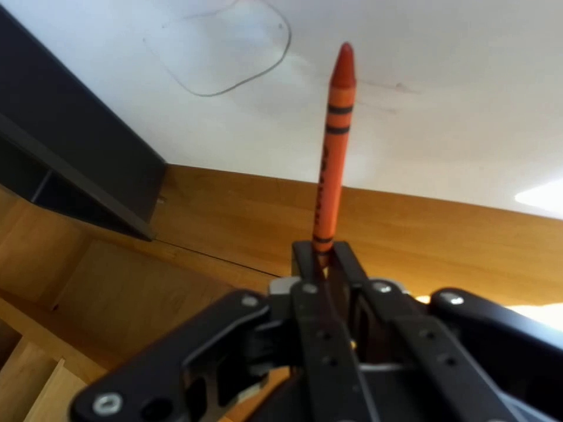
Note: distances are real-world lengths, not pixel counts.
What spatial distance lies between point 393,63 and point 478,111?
0.030 metres

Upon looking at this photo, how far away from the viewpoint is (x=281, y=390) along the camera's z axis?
0.090 m

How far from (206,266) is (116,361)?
14.5cm

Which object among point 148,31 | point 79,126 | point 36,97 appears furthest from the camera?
point 79,126

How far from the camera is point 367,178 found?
196 millimetres

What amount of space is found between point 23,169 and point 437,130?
325mm

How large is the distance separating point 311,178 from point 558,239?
0.344ft

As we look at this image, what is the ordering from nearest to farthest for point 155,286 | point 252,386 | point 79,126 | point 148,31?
point 252,386
point 148,31
point 79,126
point 155,286

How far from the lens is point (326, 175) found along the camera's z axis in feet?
0.469

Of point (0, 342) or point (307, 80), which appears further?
point (0, 342)

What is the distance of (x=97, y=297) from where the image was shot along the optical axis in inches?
23.57

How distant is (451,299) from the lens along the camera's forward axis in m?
0.123

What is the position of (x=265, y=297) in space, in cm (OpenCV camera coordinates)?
(-0.5, 2.4, 12.1)

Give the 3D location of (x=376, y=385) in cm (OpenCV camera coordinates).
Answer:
(1.9, 3.6, 8.9)

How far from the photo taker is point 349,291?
140 mm

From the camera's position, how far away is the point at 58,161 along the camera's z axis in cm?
20.4

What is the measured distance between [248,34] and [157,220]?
0.325 m

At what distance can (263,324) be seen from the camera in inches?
4.62

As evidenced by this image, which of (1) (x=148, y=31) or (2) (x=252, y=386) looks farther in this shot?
(1) (x=148, y=31)

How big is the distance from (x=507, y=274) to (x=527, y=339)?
0.425 ft

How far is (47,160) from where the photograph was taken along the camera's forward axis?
198 mm

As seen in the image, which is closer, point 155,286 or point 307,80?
point 307,80

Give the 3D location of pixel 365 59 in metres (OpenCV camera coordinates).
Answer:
(0.026, -0.047, 0.135)
